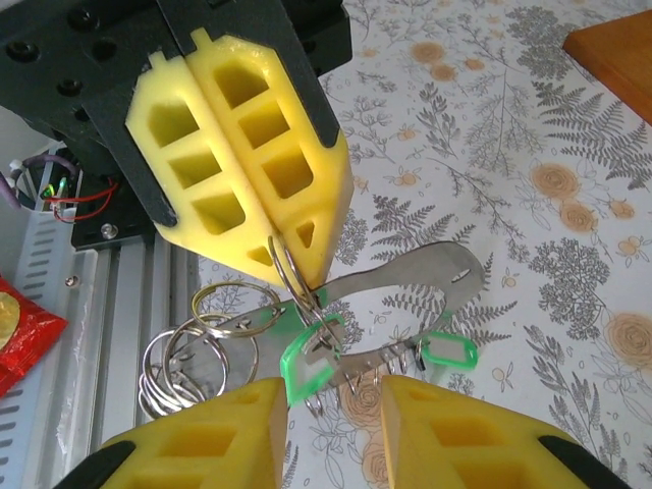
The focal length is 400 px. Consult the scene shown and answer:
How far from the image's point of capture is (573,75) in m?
0.426

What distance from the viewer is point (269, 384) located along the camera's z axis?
0.085 meters

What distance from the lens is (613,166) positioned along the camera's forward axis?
1.178ft

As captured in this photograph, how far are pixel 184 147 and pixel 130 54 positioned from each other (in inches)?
1.01

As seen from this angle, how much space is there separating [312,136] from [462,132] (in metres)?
0.336

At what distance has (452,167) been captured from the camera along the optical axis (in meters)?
0.369

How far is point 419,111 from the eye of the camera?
1.345ft

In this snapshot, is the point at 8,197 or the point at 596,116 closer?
the point at 8,197

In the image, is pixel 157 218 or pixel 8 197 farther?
pixel 8 197

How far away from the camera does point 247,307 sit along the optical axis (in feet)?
1.013

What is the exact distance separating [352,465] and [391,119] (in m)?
0.313

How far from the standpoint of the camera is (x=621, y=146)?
371 mm

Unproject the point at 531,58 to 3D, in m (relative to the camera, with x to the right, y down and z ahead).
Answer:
(0.229, -0.210, 0.445)

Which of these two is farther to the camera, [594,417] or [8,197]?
[8,197]

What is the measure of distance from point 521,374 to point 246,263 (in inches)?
9.63

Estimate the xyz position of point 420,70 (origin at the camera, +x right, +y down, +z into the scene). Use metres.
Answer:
(0.102, -0.195, 0.444)

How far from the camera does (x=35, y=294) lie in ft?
1.060

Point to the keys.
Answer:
(306, 365)
